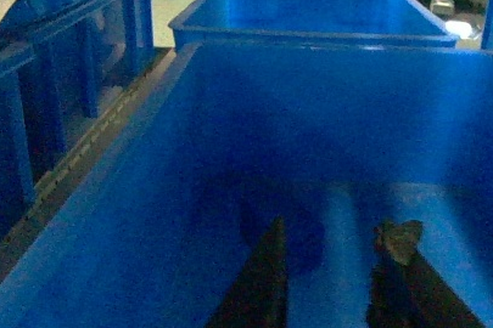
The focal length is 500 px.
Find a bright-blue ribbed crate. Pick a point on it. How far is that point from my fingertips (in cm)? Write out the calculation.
Where the fingertips would meet: pixel (336, 238), depth ≈ 10.0 cm
Bright-blue ribbed crate: pixel (283, 11), depth ≈ 93.5 cm
Forward = object depth − fingertip depth = 93.5 − 10.0 = 83.5 cm
Right of the fingertips ≈ -2.9 cm
Down from the fingertips ≈ -24.4 cm
Distance = √(forward² + right² + down²) = √(83.5² + (-2.9)² + (-24.4)²) = 87.0 cm
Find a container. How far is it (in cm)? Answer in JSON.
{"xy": [93, 280], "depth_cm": 23.2}
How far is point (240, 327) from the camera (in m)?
0.07
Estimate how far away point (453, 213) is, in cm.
51.3
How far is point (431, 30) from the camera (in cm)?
62.2
